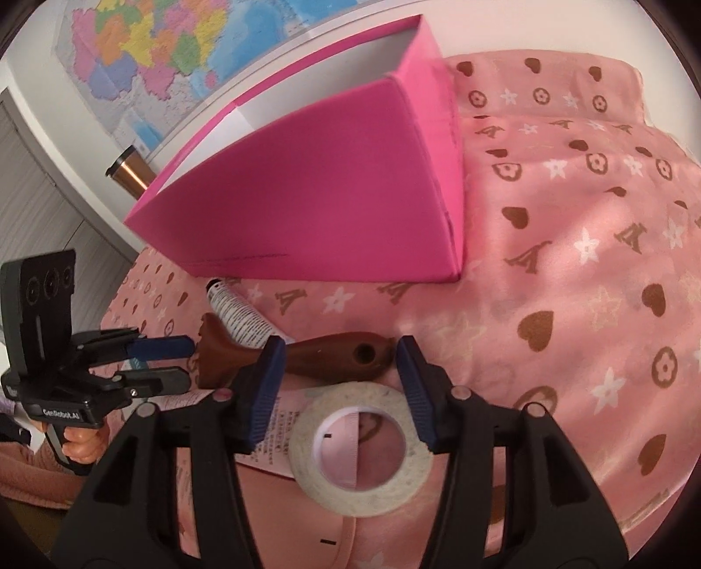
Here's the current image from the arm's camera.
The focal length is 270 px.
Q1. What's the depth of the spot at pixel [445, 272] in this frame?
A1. 12.4cm.

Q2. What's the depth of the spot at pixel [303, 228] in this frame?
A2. 12.7cm.

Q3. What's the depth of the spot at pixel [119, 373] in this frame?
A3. 11.7cm.

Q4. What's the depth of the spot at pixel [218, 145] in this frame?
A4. 30.9cm.

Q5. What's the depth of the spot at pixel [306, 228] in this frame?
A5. 12.6cm.

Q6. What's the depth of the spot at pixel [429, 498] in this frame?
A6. 7.5cm.

